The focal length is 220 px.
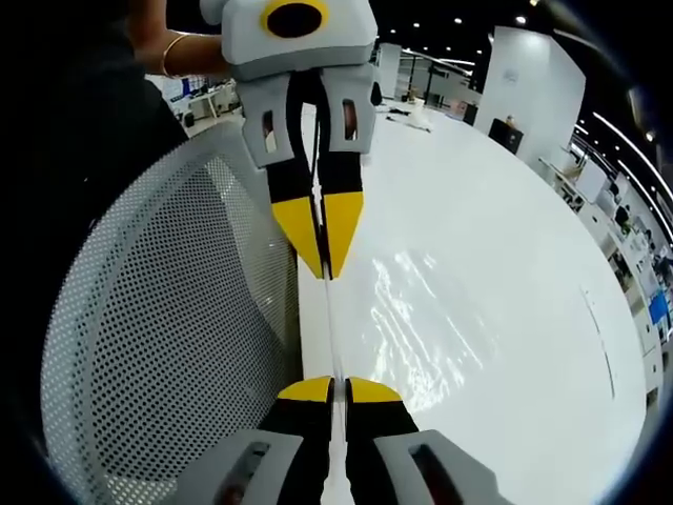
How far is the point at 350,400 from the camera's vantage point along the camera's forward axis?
0.276ft

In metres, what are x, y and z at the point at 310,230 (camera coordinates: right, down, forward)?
(-0.014, -0.022, 0.117)

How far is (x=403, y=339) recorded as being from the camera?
0.667ft

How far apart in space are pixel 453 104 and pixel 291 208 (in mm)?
6534

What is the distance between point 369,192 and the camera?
1.162ft

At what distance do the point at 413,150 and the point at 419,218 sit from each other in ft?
1.068

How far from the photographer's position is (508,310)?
22.8 centimetres

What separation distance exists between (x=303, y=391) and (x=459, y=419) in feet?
0.558

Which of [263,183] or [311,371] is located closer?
[311,371]

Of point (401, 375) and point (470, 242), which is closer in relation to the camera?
point (401, 375)

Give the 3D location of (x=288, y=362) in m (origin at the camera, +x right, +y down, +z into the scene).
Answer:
(-0.046, 0.086, 0.195)

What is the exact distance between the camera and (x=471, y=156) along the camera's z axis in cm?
60.1

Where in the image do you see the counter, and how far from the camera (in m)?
(494, 284), 0.254 m

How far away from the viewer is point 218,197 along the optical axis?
7.66 inches

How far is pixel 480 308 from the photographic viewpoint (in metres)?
0.229

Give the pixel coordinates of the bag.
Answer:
[331, 321]

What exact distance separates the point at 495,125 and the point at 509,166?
1.972m

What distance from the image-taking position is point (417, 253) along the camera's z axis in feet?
0.904

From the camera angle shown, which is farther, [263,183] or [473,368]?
[263,183]
